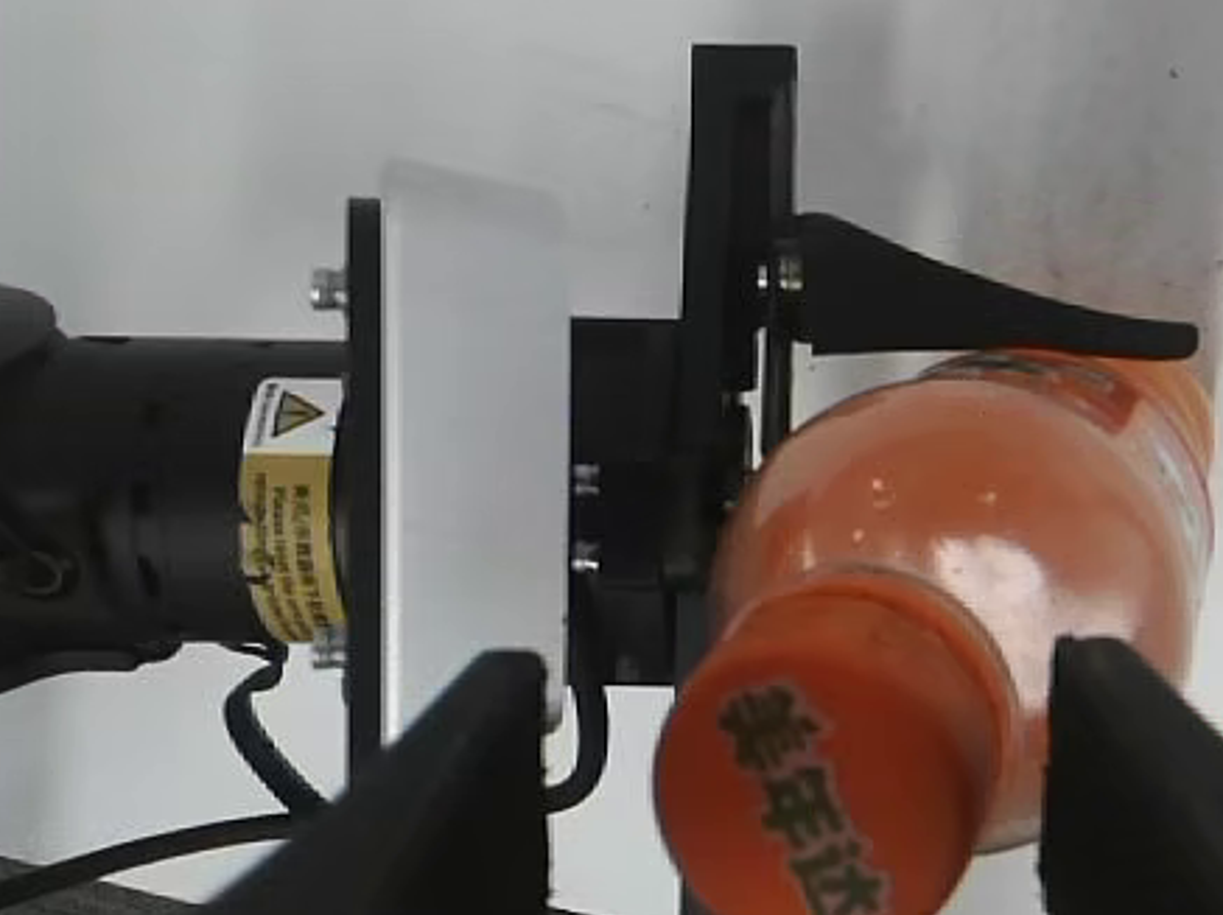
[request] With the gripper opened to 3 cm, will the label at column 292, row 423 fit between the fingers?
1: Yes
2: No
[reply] 1
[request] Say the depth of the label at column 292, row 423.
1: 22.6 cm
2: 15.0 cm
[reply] 1
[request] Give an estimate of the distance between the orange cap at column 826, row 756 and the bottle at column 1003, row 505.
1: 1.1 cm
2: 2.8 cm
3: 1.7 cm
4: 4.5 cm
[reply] 4
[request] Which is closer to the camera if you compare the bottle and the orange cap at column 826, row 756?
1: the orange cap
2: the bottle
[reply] 1
